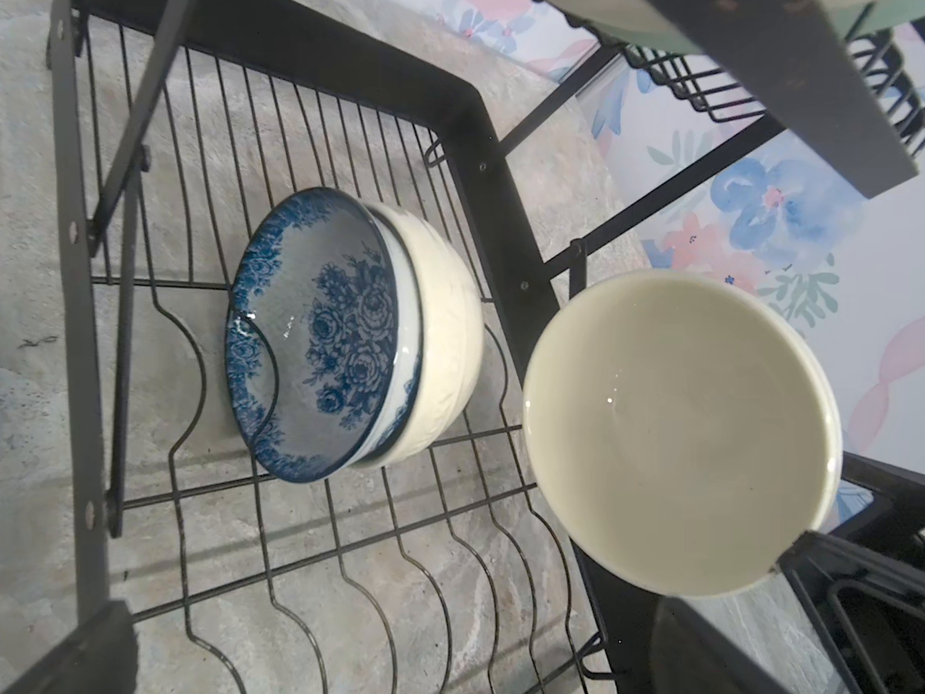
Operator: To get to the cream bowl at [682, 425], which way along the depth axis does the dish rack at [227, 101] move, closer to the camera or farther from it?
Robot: closer
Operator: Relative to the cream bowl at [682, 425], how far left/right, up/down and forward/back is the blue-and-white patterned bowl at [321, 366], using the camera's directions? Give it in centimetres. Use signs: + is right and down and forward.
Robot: (-15.5, -1.8, 5.7)
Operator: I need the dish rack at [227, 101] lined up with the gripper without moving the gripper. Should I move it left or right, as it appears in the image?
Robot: right
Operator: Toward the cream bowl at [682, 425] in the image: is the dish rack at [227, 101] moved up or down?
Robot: down
